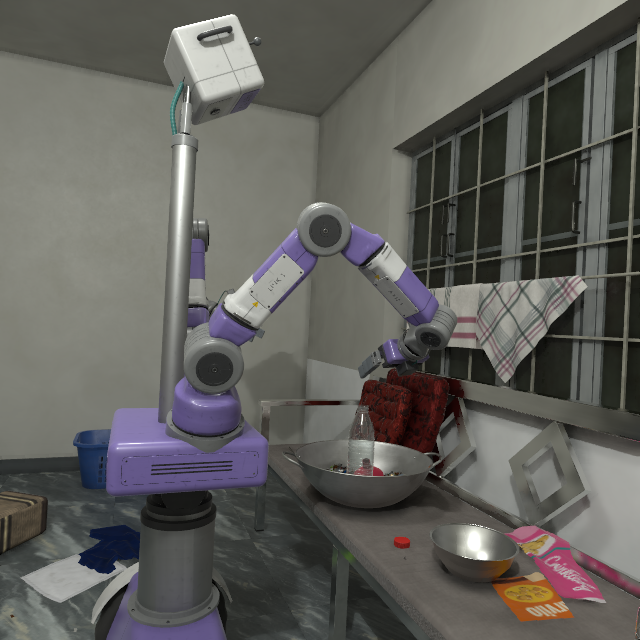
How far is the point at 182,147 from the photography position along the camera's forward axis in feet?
3.57

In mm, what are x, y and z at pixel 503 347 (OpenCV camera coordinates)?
(679, 102, 1848)

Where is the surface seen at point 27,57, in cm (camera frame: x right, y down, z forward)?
(-178.8, -160.4, 305.1)

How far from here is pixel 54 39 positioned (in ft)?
9.34

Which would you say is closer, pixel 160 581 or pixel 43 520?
pixel 160 581

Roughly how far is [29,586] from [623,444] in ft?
6.65

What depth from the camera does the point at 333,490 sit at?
153.3cm

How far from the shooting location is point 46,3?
2517 millimetres

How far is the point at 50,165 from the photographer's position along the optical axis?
3101 mm

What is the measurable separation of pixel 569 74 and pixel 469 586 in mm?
1649

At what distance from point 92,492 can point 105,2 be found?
8.439 feet

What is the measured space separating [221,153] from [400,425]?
2.38 m

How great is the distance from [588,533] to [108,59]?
341.3 cm

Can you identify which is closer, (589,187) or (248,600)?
(589,187)

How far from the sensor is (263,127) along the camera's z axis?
3.58 metres

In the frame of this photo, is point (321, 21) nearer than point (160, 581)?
No

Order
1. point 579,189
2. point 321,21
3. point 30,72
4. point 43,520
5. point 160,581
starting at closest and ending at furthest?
point 160,581 → point 579,189 → point 43,520 → point 321,21 → point 30,72

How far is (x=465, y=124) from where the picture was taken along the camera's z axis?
225.4 cm

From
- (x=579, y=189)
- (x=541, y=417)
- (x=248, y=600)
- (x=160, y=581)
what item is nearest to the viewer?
(x=160, y=581)

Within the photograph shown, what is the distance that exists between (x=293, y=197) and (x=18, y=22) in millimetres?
1870

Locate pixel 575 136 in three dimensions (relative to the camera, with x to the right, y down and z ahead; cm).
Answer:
(86.5, -62.1, 168.9)

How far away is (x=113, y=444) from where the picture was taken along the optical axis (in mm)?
904

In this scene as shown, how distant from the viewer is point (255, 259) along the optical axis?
3.57 m
